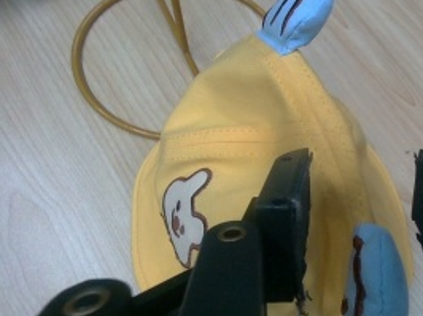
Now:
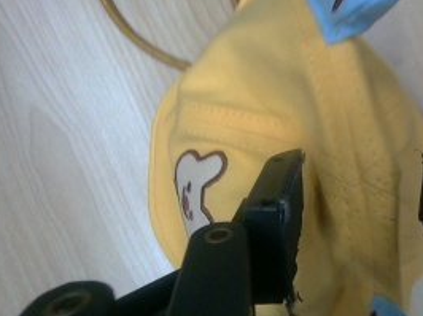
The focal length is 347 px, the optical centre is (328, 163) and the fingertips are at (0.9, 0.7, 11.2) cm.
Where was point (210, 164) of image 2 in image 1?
[196, 179]
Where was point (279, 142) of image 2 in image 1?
[255, 144]
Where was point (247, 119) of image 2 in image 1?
[226, 132]
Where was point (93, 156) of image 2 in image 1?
[73, 227]
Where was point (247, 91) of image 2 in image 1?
[222, 114]
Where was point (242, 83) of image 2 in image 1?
[218, 108]
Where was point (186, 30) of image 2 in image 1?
[159, 109]
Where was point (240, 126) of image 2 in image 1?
[221, 139]
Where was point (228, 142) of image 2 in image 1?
[211, 156]
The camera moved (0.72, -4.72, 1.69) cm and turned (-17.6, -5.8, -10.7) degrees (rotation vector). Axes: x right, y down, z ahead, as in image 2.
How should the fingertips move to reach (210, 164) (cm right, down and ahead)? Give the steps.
In image 1: (196, 179)
Lens distortion: small
Without the rotation = (196, 179) rotated by (17.6, 5.8, 10.7) degrees = (239, 50)
Disparity in y = 50 - 164 = -114 px
Pixels from centre = 50 - 163 = -113 px
Depth = (focal length · move down - pixels from centre · move ahead) / disparity = (347 · (-4.72) - (-113) · 1.69) / (-114) = (-1637.84 - (-190.97)) / (-114) = -1446.87 / (-114) = 12.7 cm
Right of the camera = (x - centre x) · depth / focal length = (210 - 328) · 12.7 / 347 = -4.3 cm
Down from the camera = (y - centre y) · depth / focal length = (164 - 163) · 12.7 / 347 = 0.0 cm
Offset = (right, down, depth) - fingertips = (-4.3, 0.0, 12.7) - (0.9, 0.7, 11.2) = (-5.2, -0.7, 1.5) cm
Would the fingertips close on that exact spot? no
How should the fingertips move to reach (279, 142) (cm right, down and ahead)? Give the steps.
In image 1: (255, 144)
Lens distortion: small
Without the rotation = (255, 144) rotated by (17.6, 5.8, 10.7) degrees = (303, 22)
Disparity in y = 22 - 142 = -120 px
Pixels from centre = 22 - 163 = -141 px
Depth = (focal length · move down - pixels from centre · move ahead) / disparity = (347 · (-4.72) - (-141) · 1.69) / (-120) = (-1637.84 - (-238.29)) / (-120) = -1399.55 / (-120) = 11.7 cm
Right of the camera = (x - centre x) · depth / focal length = (279 - 328) · 11.7 / 347 = -1.7 cm
Down from the camera = (y - centre y) · depth / focal length = (142 - 163) · 11.7 / 347 = -0.7 cm
Offset = (right, down, depth) - fingertips = (-1.7, -0.7, 11.7) - (0.9, 0.7, 11.2) = (-2.6, -1.4, 0.5) cm
Would the fingertips close on that exact spot? maybe
